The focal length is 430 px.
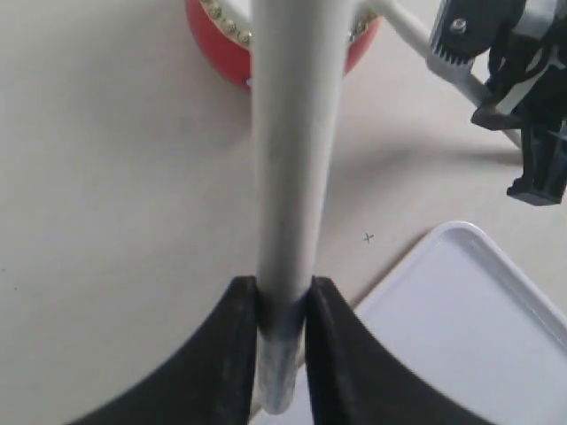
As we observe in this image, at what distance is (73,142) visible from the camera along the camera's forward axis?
0.335 m

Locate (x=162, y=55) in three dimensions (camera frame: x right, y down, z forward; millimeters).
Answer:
(-95, -110, 349)

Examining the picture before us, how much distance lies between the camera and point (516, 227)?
1.218ft

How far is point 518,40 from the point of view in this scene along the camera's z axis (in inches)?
8.14

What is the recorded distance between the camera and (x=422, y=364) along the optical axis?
1.158 feet

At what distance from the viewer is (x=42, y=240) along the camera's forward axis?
327 millimetres

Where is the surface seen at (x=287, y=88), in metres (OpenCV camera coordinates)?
(0.001, -0.016, 0.065)

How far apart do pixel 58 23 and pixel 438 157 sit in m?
0.323

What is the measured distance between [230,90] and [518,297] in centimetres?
29.3

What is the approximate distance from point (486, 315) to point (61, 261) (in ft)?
1.109

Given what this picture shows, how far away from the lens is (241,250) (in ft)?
1.125

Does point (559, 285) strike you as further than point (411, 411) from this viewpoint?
Yes

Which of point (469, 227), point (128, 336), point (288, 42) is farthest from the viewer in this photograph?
point (469, 227)

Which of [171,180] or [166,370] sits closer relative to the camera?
[166,370]

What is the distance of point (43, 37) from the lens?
340 mm

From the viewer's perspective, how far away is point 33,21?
0.340 metres

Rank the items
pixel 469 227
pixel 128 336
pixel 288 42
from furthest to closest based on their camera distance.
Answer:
pixel 469 227
pixel 128 336
pixel 288 42

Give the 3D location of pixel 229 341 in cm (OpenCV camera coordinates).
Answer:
(-1.0, 2.8, 8.3)

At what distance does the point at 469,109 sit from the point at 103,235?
1.035 ft

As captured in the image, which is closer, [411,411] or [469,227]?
[411,411]

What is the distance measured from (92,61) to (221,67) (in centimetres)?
11.7

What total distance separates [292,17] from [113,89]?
0.318m

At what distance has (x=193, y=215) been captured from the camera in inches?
13.42
